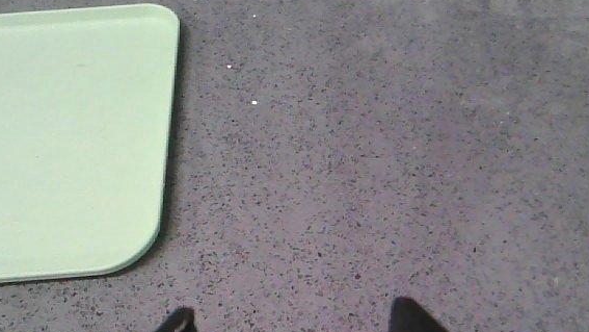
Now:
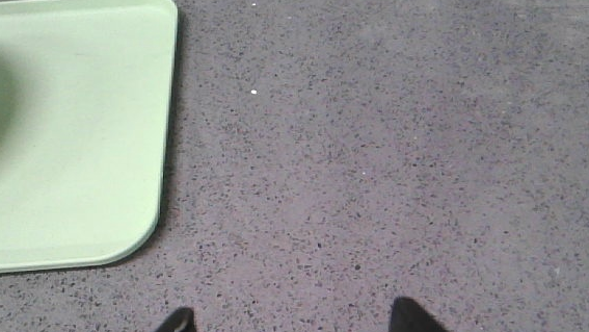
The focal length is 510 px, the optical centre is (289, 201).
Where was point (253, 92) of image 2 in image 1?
[254, 102]
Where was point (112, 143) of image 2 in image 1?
[114, 153]
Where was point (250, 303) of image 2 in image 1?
[251, 312]
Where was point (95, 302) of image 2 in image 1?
[96, 311]
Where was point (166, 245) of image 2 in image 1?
[168, 254]
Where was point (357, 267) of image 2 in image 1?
[357, 277]
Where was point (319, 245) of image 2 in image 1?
[319, 254]
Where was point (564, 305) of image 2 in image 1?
[563, 314]
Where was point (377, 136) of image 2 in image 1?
[377, 146]
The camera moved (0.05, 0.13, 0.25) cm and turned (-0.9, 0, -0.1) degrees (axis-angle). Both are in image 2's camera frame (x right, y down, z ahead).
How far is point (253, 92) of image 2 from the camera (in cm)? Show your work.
In image 1: (254, 102)
Lens distortion: small
Without the rotation = (254, 102) rotated by (0.9, 0, 0.1) degrees = (254, 94)
Disparity in y = 94 - 92 = 2 px, too small to triangulate
Depth ≈ 39.4 cm
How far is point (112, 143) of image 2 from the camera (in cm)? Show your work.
In image 1: (114, 153)
Lens distortion: small
Without the rotation = (114, 153) rotated by (0.9, 0, 0.1) degrees = (114, 145)
Disparity in x = 114 - 112 = 2 px, too small to triangulate
Depth ≈ 36.6 cm
